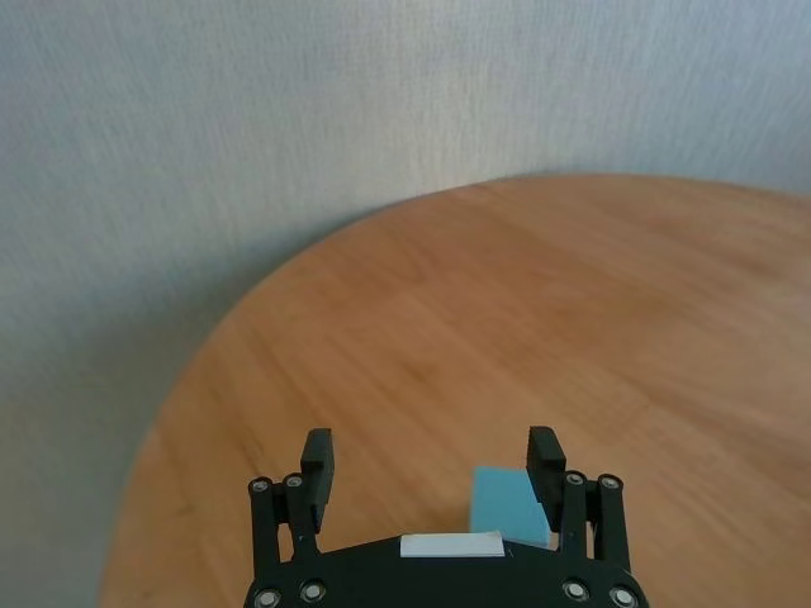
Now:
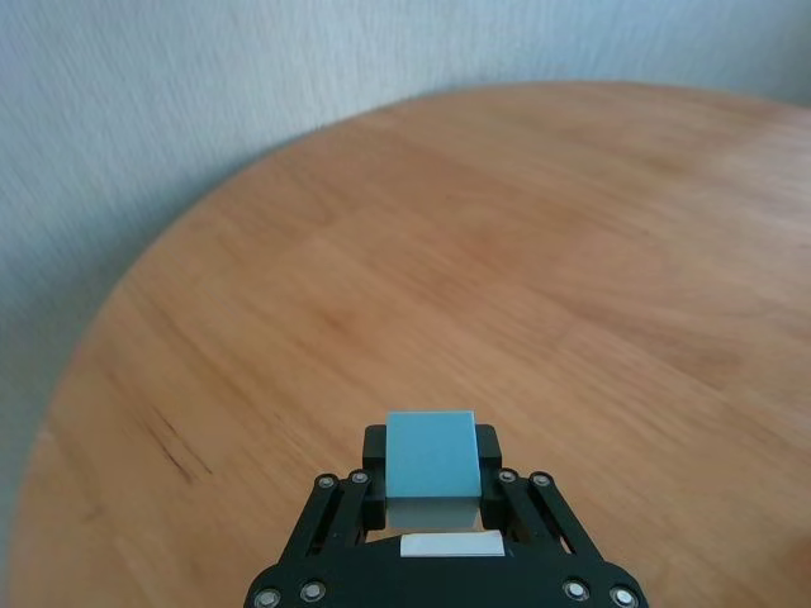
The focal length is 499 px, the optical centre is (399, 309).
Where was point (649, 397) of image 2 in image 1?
[723, 492]
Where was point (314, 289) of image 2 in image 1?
[401, 341]
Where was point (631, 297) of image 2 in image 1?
[710, 390]
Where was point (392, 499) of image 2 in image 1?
hidden
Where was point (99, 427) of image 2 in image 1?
[199, 436]
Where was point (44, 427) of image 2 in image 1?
[154, 428]
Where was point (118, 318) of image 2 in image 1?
[225, 343]
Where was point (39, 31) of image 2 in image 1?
[208, 100]
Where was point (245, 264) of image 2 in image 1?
[340, 310]
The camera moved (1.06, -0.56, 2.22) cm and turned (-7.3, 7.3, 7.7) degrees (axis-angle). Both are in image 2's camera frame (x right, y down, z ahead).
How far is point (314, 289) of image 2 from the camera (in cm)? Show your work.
In image 1: (401, 341)
Lens distortion: small
Without the rotation = (401, 341) rotated by (7.3, -7.3, -7.7) degrees = (337, 281)
Parallax in x = 337 - 314 = 23 px
Pixels from centre = 337 - 399 = -62 px
Depth = (focal length * move right - pixels from centre * move ahead) / parallax = (499 * 1.06 - (-62) * 2.22) / 23 = (528.94 - (-137.64)) / 23 = 666.58 / 23 = 29.0 cm
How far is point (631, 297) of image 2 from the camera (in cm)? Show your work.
In image 1: (710, 390)
Lens distortion: small
Without the rotation = (710, 390) rotated by (7.3, -7.3, -7.7) degrees = (629, 288)
Parallax in y = 288 - 297 = -9 px, too small to triangulate
Depth by eye ≈ 27.0 cm
